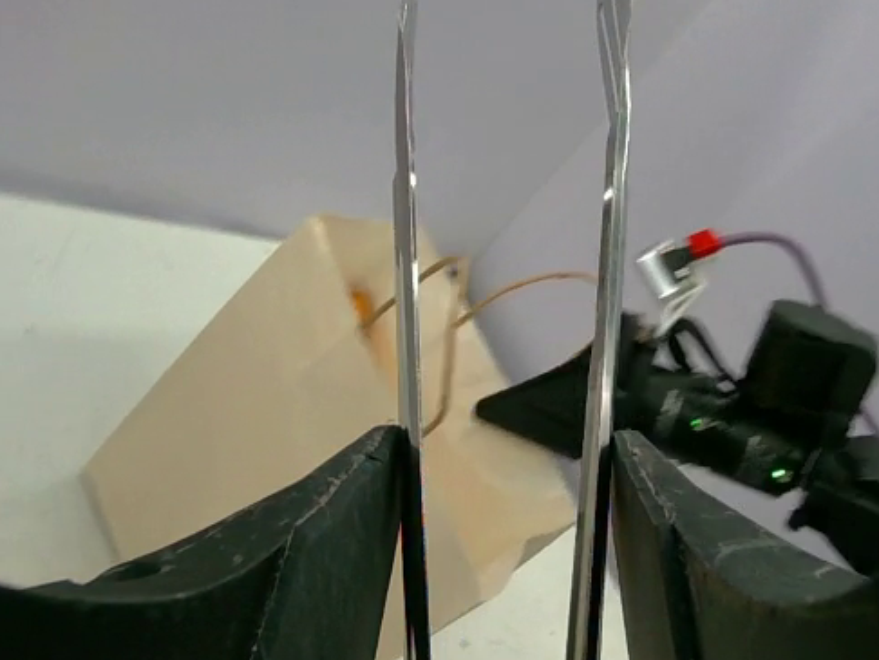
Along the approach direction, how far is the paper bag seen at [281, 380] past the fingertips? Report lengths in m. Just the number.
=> 0.180
